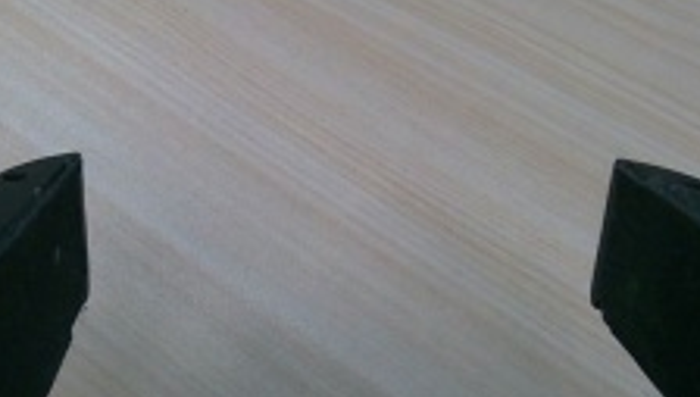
camera to the point at (542,332) distance pls
No need to be exact.
Answer: Approximately 15 cm.
How far away does the point at (129,242) sit from the point where this was shot? No need to be exact.
Answer: It's roughly 14 cm from the lens.
What is the distance between the point at (70,364) and the point at (557,89), measured point to point? No need to be exact.
Answer: Roughly 14 cm in a straight line.
Which one is closer up, the point at (164,182) or the point at (70,364)?
Answer: the point at (70,364)
Let me know the depth of the point at (485,382). No need to be exact.
Answer: That's 14 cm.
I want to know how far the point at (557,89) is from the camera. No need to be exact.
Answer: The point at (557,89) sits about 19 cm away.
What's the depth to the point at (376,114)? No need to be exact.
Answer: The depth is 17 cm.
How distant is the point at (485,382) from the point at (164,182)? No need to be exact.
Answer: Straight line: 8 cm.
